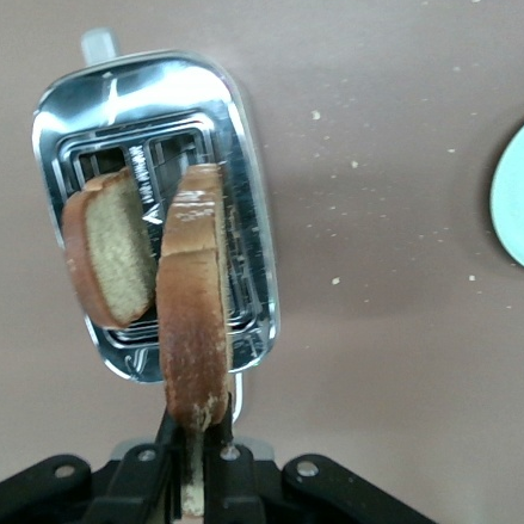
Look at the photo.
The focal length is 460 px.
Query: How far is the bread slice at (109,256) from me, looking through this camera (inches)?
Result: Around 12.5 in.
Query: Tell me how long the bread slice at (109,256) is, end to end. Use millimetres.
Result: Roughly 108 mm.
